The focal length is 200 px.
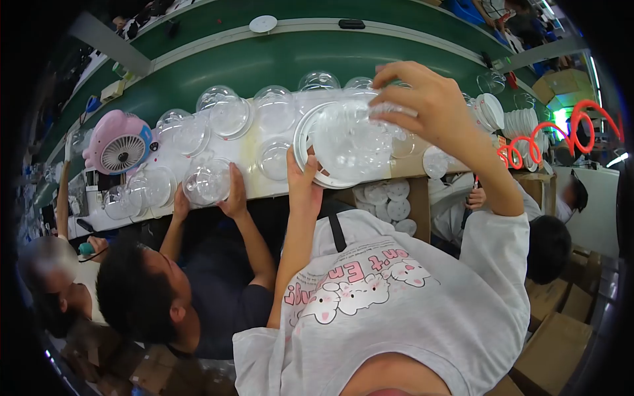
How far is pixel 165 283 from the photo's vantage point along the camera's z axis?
29.8 centimetres

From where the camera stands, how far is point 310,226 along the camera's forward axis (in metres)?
0.360

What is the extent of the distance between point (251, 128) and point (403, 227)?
0.806 metres

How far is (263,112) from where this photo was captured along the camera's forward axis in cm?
59.5

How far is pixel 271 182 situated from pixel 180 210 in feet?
1.013

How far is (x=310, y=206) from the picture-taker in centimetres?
34.3

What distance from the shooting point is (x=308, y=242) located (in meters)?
0.374

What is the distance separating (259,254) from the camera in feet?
2.057

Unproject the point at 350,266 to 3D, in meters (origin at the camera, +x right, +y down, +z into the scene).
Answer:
(0.056, 0.116, 0.329)

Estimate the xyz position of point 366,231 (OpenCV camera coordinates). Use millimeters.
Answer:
(126, 84, 503)

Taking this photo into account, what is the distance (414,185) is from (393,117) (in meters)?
0.835

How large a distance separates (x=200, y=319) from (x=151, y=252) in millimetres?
229

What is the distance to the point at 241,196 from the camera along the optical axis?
0.581 metres

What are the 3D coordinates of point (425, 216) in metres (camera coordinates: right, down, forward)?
(0.518, 0.082, 0.874)

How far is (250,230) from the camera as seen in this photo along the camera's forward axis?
24.33 inches

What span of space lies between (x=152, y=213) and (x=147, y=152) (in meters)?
0.227

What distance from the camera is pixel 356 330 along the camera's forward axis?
0.219 m
